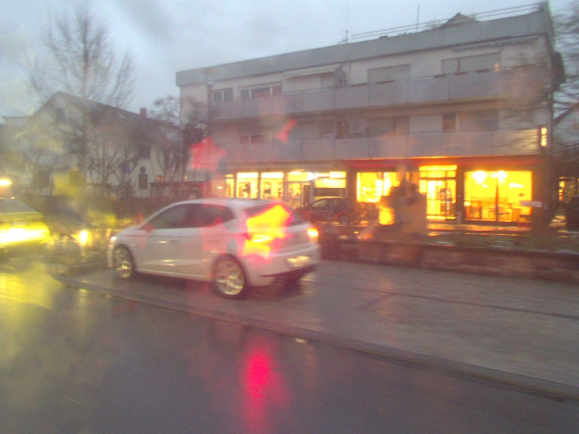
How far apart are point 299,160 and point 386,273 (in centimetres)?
2051

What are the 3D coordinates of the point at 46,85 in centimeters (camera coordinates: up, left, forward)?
(275, 522, 1031)

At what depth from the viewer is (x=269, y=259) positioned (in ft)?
23.1

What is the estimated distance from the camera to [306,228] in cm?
779

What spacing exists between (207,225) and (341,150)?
70.5 ft

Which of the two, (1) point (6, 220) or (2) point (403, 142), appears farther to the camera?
(2) point (403, 142)

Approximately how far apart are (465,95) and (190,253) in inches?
828

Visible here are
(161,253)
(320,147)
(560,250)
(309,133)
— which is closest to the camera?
(161,253)

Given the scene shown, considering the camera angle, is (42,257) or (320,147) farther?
(320,147)

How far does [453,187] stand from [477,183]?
4.81ft

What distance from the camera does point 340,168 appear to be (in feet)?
98.6

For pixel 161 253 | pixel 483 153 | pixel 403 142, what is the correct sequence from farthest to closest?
1. pixel 403 142
2. pixel 483 153
3. pixel 161 253

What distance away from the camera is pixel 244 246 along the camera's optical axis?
7155 mm

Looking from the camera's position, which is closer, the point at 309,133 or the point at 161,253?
the point at 161,253

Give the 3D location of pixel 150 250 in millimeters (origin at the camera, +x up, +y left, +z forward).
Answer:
(-531, 2308, 8252)

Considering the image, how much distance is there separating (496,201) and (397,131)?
7.72m

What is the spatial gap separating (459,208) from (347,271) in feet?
59.9

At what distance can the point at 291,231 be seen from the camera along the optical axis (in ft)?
24.5

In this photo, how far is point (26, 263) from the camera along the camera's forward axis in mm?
10298

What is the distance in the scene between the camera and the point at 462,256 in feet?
30.8

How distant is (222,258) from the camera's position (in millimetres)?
7389

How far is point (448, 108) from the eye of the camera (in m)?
26.5

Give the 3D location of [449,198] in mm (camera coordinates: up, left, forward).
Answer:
(976, -8352, 27189)
